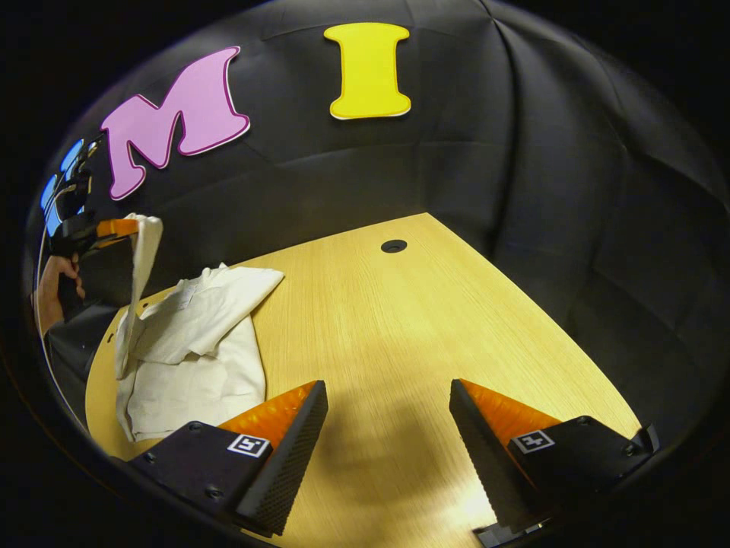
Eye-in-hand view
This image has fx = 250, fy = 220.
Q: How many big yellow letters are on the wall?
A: There is one big yellow letter on the wall.
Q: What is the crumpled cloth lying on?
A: It is lying on a light wood-look table.
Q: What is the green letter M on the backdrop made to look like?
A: The letter M isn't green; it is pinkish-purple with a darker outline.
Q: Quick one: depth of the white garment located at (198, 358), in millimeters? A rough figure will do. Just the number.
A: 311
